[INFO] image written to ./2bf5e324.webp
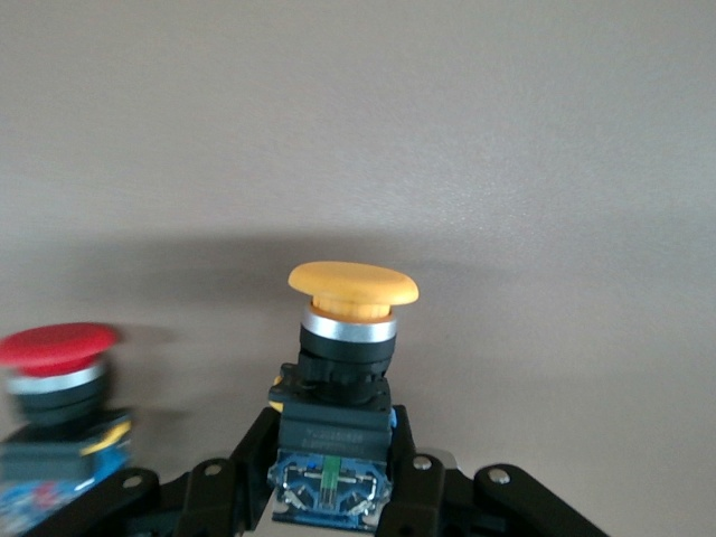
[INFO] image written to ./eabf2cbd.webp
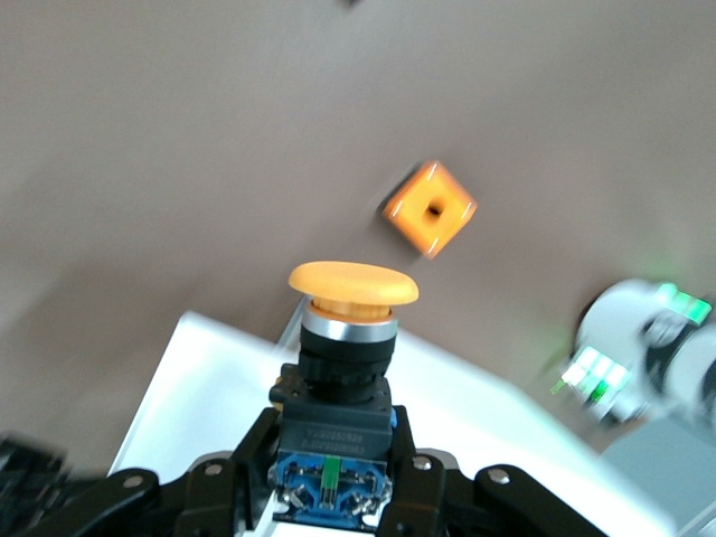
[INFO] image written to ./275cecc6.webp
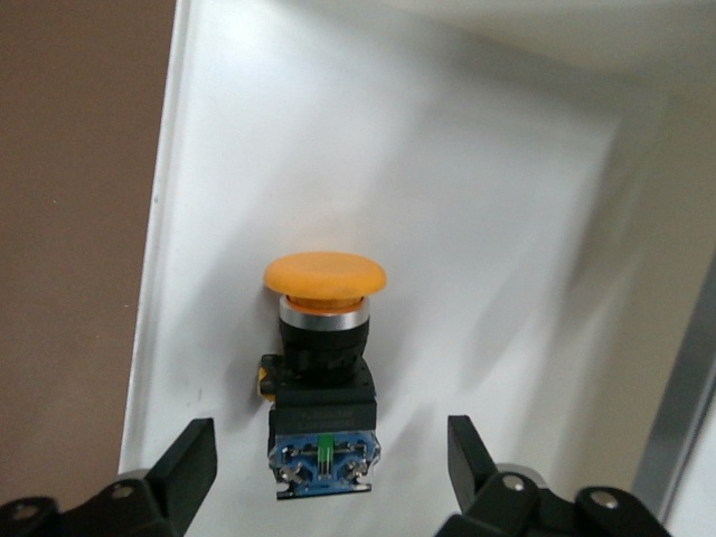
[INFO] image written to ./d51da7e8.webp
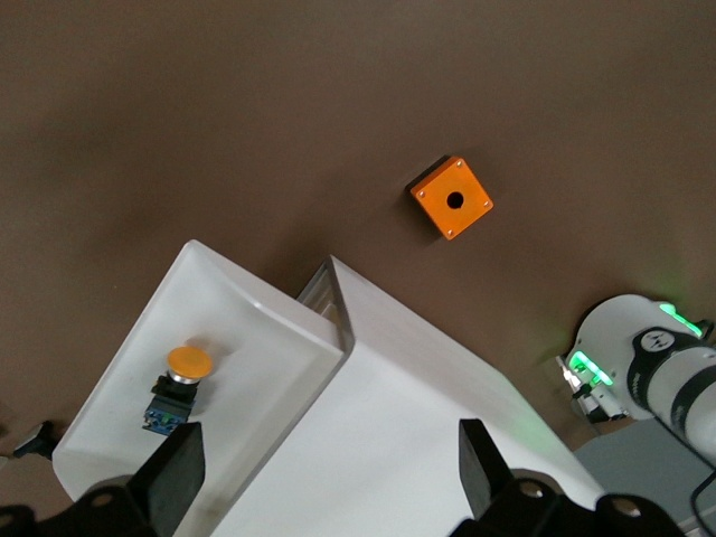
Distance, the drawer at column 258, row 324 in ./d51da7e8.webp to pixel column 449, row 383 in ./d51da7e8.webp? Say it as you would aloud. nineteen centimetres
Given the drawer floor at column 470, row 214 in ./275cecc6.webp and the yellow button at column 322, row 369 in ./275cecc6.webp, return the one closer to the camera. the yellow button
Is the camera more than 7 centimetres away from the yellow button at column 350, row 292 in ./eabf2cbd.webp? yes
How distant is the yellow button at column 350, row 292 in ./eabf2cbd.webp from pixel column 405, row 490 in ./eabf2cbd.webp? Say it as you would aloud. five centimetres
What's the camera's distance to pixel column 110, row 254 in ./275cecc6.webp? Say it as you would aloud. thirty-five centimetres
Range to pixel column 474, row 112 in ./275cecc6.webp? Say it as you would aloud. fifteen centimetres
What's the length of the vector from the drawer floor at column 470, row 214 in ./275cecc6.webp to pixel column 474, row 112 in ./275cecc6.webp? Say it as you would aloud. four centimetres
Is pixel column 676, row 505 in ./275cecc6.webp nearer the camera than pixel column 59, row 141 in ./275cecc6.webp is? yes
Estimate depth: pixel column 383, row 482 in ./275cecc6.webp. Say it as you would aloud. eighteen centimetres
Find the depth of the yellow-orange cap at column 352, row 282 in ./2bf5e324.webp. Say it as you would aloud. thirteen centimetres
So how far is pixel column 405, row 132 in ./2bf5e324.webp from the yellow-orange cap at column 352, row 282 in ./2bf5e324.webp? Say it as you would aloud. nine centimetres
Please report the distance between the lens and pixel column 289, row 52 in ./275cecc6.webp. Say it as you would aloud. fourteen centimetres
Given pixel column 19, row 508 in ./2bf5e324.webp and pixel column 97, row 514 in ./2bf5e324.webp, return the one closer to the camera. pixel column 97, row 514 in ./2bf5e324.webp
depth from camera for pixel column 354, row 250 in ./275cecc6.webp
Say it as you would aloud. fifteen centimetres
